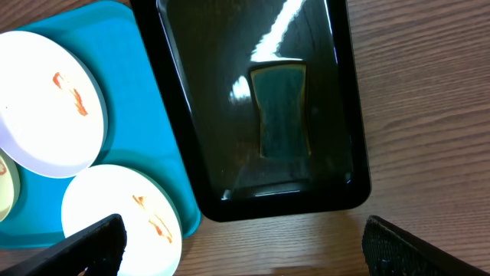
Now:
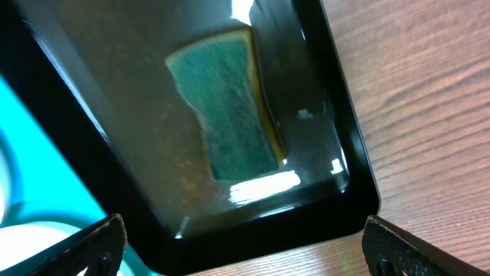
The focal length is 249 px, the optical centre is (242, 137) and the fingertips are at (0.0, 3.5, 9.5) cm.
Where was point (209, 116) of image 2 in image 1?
[269, 114]
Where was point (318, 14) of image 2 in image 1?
[350, 63]
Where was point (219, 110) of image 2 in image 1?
[277, 111]
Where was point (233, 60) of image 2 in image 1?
[294, 82]
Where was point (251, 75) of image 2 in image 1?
[302, 93]
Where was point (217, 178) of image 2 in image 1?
[265, 155]
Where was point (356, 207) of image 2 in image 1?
[354, 194]
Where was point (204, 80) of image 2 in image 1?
[273, 91]
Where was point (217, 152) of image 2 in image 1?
[269, 138]
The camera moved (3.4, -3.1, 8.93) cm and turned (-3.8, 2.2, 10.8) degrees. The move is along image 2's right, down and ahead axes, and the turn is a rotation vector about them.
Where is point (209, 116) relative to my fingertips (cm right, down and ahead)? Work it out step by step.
Match in image 1: (269, 114)
Lens distortion: small
With the camera's turn undone = (269, 114) rotated by (3.8, -2.2, -10.8) degrees = (253, 94)
Shift in x = 253 - 209 = 44 px
Pixels from centre = 253 - 242 = 11 px
Depth = (focal length * move right - pixels from centre * move ahead) / shift = (249 * 3.4 - 11 * 8.93) / 44 = (846.6 - 98.23) / 44 = 748.37 / 44 = 17.0 cm
Right of the camera = (x - centre x) * depth / focal length = (209 - 242) * 17.0 / 249 = -2.3 cm
Down from the camera = (y - centre y) * depth / focal length = (116 - 137) * 17.0 / 249 = -1.4 cm
Offset = (right, down, depth) - fingertips = (-2.3, -1.4, 17.0) - (0.0, 3.5, 9.5) = (-2.3, -4.9, 7.5) cm
Between the fingers? no
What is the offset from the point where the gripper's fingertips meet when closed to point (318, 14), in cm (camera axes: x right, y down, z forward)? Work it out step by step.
Match in image 1: (350, 63)
Lens distortion: small, but the shift is too small to rely on once the turn is undone
Depth ~ 14.0 cm
Right of the camera = (x - centre x) * depth / focal length = (318 - 242) * 14.0 / 249 = 4.3 cm
Down from the camera = (y - centre y) * depth / focal length = (14 - 137) * 14.0 / 249 = -6.9 cm
Offset = (right, down, depth) - fingertips = (4.3, -6.9, 14.0) - (0.0, 3.5, 9.5) = (4.3, -10.4, 4.5) cm
Between the fingers? no
